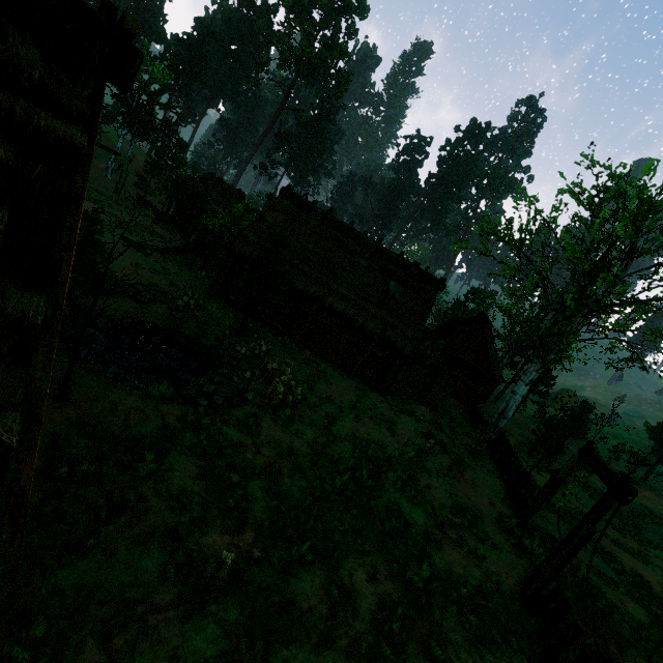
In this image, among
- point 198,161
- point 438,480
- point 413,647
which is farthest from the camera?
point 198,161

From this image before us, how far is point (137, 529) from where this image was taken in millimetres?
6461

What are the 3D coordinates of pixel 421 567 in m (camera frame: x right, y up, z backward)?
(2.16, -5.68, -8.00)

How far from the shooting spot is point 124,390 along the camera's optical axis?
10.4 m

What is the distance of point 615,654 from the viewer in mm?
7957

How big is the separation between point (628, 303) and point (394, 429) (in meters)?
12.8

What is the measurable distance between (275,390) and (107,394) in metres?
6.81

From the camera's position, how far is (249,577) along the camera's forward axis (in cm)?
658

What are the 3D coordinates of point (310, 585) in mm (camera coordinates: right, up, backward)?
(-446, -5340, -6961)

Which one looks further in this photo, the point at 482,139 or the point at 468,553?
the point at 482,139

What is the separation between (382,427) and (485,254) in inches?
441

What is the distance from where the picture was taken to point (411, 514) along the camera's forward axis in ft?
32.1

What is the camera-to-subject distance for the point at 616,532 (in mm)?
20172

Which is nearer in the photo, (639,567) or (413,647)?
(413,647)

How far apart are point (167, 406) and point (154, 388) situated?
2.43 feet

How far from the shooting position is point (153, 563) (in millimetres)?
6004

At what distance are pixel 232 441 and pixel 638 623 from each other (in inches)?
516

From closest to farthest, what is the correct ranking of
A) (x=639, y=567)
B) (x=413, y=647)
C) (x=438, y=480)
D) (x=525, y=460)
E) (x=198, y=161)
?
1. (x=413, y=647)
2. (x=438, y=480)
3. (x=639, y=567)
4. (x=525, y=460)
5. (x=198, y=161)

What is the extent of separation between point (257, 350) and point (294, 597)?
37.2ft

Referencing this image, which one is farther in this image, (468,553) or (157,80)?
(157,80)

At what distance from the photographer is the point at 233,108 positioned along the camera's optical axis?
66.9m

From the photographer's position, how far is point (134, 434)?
357 inches

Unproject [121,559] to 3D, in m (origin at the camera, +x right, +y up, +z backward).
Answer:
(-3.76, -4.09, -5.94)
